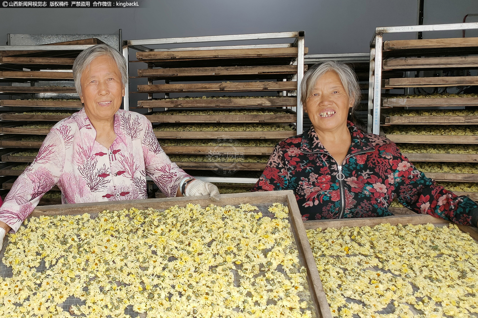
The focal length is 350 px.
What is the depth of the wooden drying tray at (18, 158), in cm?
384.2
